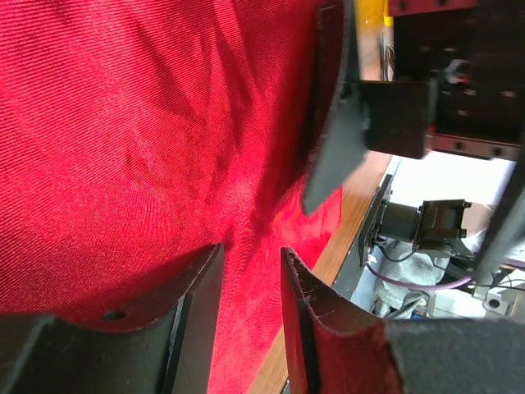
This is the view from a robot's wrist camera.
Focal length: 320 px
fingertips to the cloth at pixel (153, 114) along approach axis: 10 mm
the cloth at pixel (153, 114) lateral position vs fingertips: 29 mm to the left
